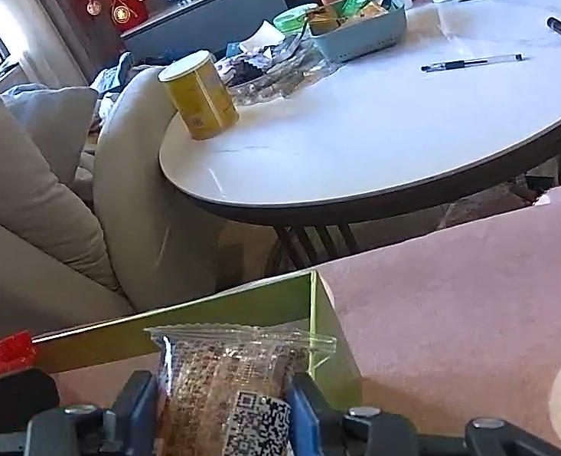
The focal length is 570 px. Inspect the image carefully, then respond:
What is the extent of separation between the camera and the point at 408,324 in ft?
0.902

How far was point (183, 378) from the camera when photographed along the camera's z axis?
0.131m

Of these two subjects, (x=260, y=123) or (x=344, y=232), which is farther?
(x=260, y=123)

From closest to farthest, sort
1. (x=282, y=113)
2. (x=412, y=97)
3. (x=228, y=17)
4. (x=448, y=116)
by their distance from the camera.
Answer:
(x=448, y=116), (x=412, y=97), (x=282, y=113), (x=228, y=17)

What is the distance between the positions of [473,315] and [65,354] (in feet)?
0.663

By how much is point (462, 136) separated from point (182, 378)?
52.7cm

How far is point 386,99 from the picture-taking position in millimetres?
734

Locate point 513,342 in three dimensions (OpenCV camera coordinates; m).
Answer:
(0.107, 0.051, 0.240)

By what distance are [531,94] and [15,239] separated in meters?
0.601

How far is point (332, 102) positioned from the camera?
31.34 inches

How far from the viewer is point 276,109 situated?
33.62 inches

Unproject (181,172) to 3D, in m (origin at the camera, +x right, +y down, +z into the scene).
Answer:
(-0.142, -0.081, 0.806)

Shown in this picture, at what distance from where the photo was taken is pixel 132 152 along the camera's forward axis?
0.818m

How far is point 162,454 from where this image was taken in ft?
0.392

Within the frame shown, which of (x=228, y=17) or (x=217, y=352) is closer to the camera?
(x=217, y=352)

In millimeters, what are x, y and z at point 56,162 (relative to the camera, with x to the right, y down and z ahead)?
(-295, -88, 708)

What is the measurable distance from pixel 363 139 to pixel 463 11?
410 millimetres

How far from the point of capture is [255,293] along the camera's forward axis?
0.237m

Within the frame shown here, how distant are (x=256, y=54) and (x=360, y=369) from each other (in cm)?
84.5

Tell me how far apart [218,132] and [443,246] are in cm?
61.1

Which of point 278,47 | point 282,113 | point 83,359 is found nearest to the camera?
point 83,359

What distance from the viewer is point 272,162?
720mm

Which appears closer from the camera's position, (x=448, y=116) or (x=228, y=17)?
(x=448, y=116)
